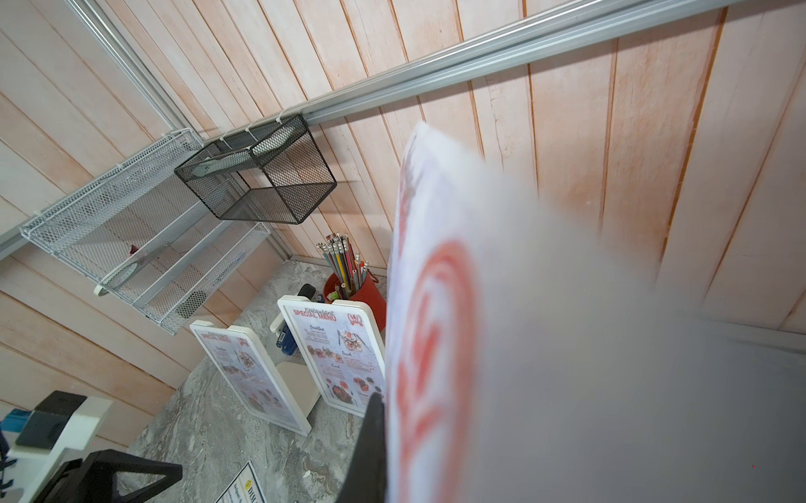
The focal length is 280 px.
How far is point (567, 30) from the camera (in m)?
0.26
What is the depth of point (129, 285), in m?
0.61
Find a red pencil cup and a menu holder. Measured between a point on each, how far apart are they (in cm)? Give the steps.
Red pencil cup: pixel (367, 294), depth ≈ 52.2 cm
Menu holder: pixel (275, 390), depth ≈ 44.3 cm
Gap across the image ≈ 19.0 cm
Depth gap = 52.2 - 44.3 = 7.9 cm
Total distance = sqrt(gap across the image^2 + depth gap^2) = sqrt(19.0^2 + 7.9^2) = 20.6 cm
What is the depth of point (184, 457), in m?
0.57
